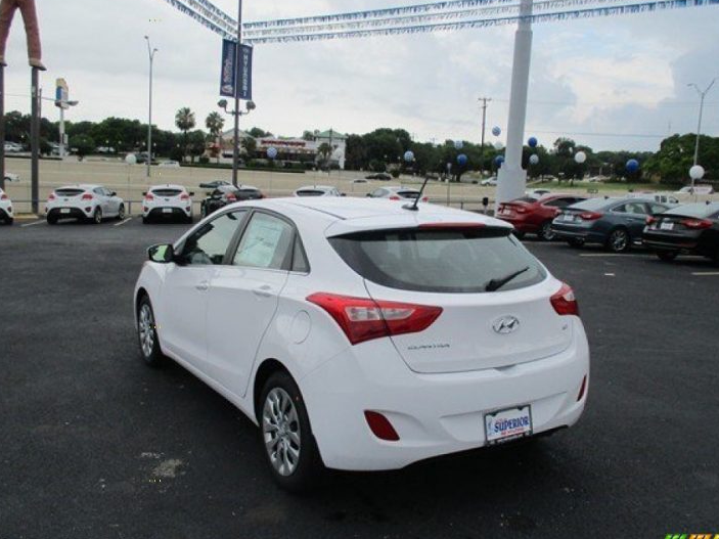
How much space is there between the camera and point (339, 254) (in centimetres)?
347

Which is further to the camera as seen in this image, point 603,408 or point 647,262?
point 647,262

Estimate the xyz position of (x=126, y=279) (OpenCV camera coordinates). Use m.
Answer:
(-3.90, 0.17, 10.78)

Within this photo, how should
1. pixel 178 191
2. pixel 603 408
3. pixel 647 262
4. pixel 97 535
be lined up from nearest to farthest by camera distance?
pixel 97 535
pixel 603 408
pixel 647 262
pixel 178 191

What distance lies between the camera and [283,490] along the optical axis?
359 centimetres

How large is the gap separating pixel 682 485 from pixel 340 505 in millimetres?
2045

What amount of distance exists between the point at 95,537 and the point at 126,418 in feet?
5.13

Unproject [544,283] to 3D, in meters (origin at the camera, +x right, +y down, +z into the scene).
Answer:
(1.09, 0.08, 3.80)

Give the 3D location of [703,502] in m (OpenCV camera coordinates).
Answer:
(1.92, 1.30, 3.62)

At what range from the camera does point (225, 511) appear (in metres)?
3.39

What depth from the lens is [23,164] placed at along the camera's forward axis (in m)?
48.9

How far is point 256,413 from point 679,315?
7232 mm

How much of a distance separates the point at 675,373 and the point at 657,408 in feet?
3.88

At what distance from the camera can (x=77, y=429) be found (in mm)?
4442

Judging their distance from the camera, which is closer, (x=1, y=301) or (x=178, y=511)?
(x=178, y=511)

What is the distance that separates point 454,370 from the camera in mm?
3230

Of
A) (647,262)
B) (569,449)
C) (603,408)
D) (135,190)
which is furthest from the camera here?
(135,190)

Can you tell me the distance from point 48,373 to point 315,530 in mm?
3470

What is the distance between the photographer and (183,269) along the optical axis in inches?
198

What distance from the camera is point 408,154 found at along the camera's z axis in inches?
1571

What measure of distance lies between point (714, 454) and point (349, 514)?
255 cm

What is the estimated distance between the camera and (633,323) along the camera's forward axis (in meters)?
8.35

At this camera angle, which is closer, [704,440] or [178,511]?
[178,511]
